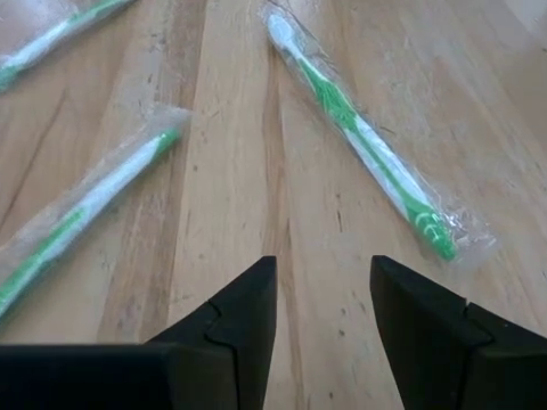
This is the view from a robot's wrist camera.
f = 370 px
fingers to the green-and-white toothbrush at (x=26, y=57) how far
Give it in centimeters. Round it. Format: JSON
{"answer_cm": 22}
